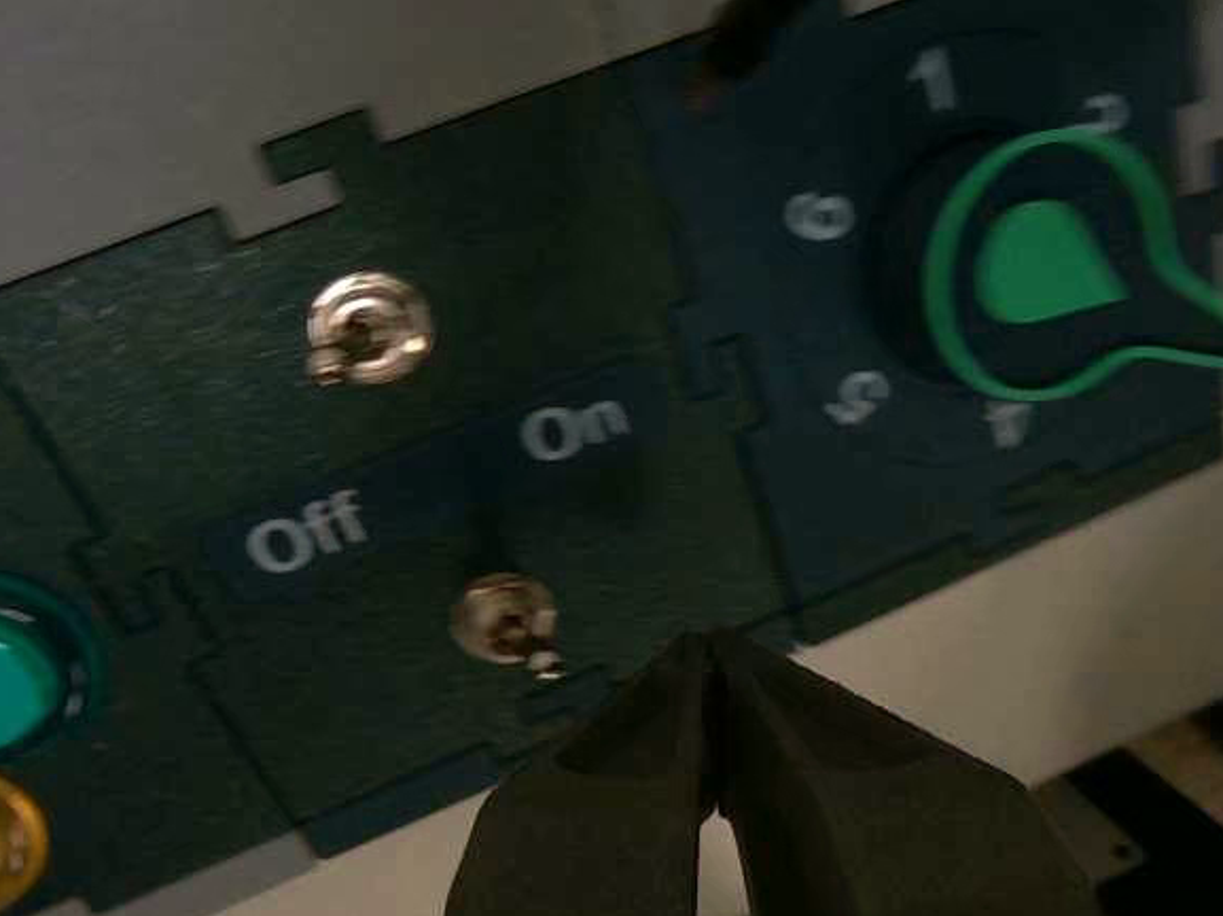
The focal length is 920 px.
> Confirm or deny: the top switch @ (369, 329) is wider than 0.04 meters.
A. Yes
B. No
B
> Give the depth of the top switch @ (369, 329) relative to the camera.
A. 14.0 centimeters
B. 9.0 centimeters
A
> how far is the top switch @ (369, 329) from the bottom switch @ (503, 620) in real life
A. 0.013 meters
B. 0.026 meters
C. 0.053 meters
C
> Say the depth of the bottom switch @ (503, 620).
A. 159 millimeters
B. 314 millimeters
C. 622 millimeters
A
